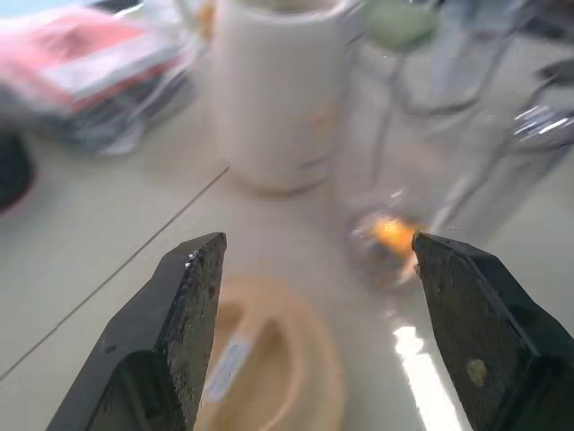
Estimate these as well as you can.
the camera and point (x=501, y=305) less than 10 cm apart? yes
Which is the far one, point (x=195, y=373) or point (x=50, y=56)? point (x=50, y=56)
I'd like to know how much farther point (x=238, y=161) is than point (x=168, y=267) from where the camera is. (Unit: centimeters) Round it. 24
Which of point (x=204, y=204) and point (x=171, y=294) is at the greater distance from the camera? point (x=204, y=204)
